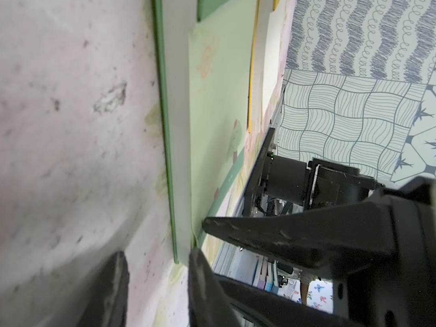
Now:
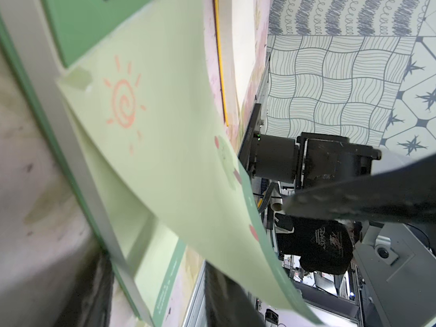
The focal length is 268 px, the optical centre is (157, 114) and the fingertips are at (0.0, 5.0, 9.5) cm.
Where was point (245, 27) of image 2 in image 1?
[274, 47]
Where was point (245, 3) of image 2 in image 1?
[277, 24]
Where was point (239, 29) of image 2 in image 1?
[270, 47]
